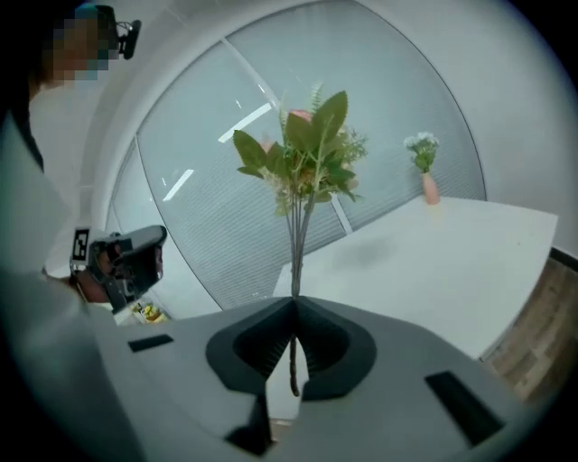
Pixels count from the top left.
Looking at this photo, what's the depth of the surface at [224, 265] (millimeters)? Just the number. 714
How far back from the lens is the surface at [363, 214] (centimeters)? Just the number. 58.9
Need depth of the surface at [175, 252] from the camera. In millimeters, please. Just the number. 708
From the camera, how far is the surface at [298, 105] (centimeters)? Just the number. 49.4
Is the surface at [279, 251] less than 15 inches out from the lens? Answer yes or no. no
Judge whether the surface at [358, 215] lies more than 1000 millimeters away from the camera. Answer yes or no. no
